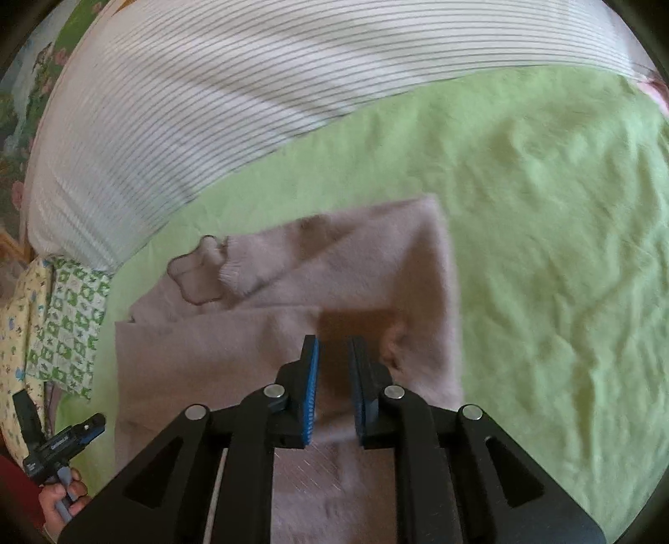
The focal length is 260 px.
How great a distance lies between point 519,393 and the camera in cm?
11.5

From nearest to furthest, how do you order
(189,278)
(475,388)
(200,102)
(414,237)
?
(475,388)
(414,237)
(200,102)
(189,278)

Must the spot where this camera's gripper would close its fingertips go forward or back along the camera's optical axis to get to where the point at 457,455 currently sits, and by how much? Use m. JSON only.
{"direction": "back", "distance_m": 0.071}

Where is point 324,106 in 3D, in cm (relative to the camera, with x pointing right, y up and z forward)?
(-0.9, 20.5, 26.4)

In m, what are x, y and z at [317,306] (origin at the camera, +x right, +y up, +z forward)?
(-0.011, -0.023, 0.196)

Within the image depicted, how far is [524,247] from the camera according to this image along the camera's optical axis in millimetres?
154

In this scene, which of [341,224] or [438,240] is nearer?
[438,240]

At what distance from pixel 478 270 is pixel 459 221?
0.160 ft

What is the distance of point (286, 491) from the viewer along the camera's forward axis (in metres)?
0.140

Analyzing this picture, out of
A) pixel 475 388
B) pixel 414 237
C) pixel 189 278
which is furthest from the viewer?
pixel 189 278

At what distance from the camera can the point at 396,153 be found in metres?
0.231

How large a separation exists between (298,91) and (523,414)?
36.4 cm

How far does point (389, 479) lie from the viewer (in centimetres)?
12.4

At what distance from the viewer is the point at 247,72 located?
8.46 inches

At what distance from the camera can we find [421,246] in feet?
0.560

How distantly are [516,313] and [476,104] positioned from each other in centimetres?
22.3

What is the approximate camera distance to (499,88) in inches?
7.99

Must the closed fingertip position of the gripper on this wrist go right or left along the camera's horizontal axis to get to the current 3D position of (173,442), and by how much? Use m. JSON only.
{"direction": "left", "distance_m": 0.048}

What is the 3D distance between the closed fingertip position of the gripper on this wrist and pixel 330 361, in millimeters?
51

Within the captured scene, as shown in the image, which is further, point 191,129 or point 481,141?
point 191,129

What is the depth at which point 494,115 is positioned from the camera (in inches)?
7.62

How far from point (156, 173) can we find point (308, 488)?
38.9 cm

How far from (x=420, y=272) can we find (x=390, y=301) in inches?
1.14

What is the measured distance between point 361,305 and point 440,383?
0.260ft

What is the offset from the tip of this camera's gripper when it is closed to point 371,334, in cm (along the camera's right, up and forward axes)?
(2.5, -0.3, 4.0)

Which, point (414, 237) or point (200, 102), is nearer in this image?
point (414, 237)

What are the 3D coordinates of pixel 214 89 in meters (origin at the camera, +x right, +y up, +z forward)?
(-0.137, 0.217, 0.218)
